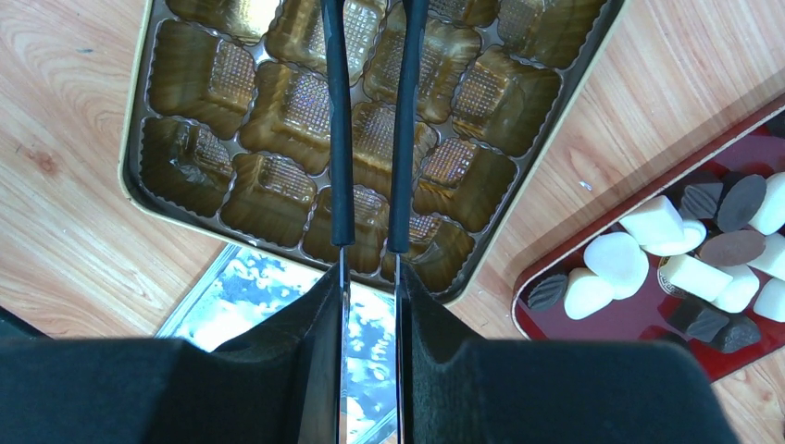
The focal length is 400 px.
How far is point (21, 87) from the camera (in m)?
0.22
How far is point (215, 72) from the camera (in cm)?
20.8
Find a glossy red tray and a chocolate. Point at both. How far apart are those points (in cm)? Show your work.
Glossy red tray: at (745, 150), depth ≈ 23.0 cm
Chocolate: at (742, 198), depth ≈ 23.3 cm
Offset across the image ≈ 2.8 cm
Depth offset = 23.3 - 23.0 = 0.3 cm
Total distance = √(offset across the image² + depth offset²) = √(2.8² + 0.3²) = 2.8 cm
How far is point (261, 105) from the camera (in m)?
0.20
